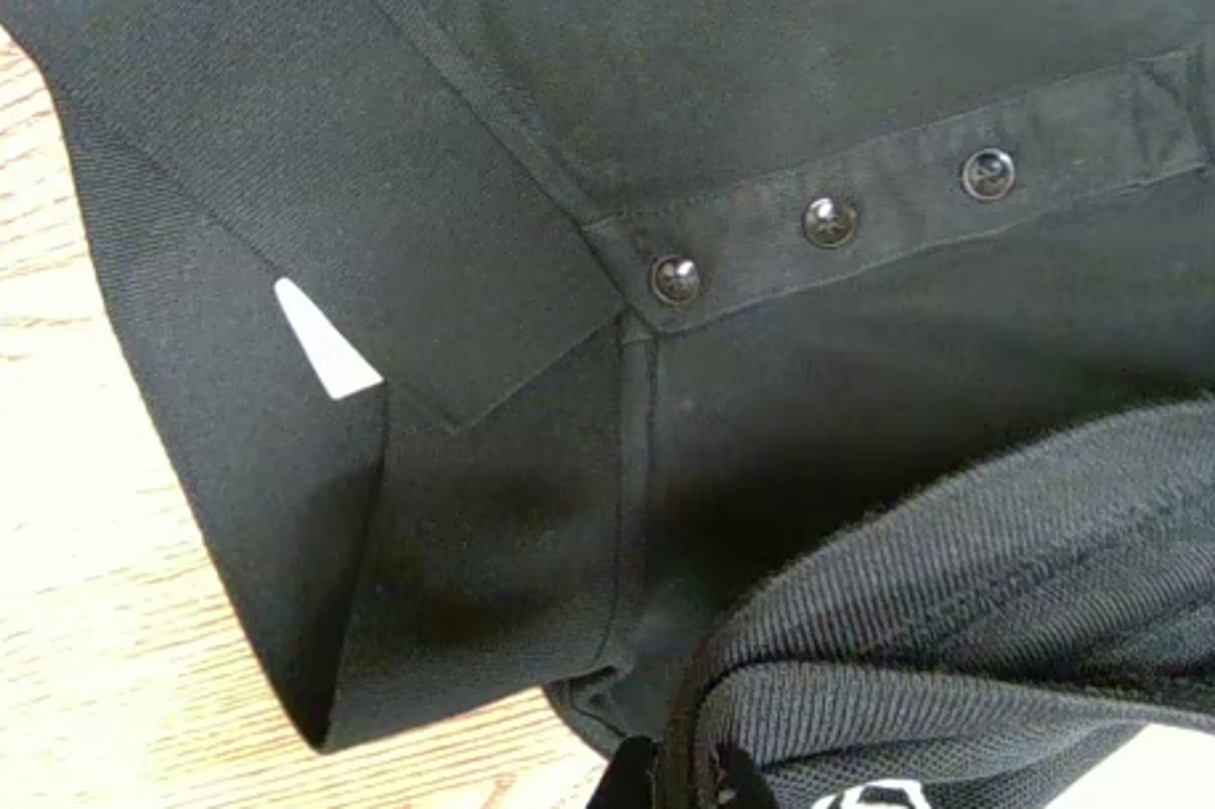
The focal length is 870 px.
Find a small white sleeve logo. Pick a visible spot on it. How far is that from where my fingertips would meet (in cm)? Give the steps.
Where the fingertips would meet: pixel (681, 785), depth: about 9.5 cm
Small white sleeve logo: pixel (343, 370), depth: about 20.4 cm
Forward = object depth - fingertip depth = 20.4 - 9.5 = 10.9 cm
Right of the fingertips: about -8.1 cm
Down from the fingertips: about -6.0 cm
Distance = sqrt(forward^2 + right^2 + down^2) = sqrt(10.9^2 + (-8.1)^2 + (-6.0)^2) = 14.8 cm
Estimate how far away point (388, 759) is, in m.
0.239
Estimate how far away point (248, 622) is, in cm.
20.4
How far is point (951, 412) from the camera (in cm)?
21.0
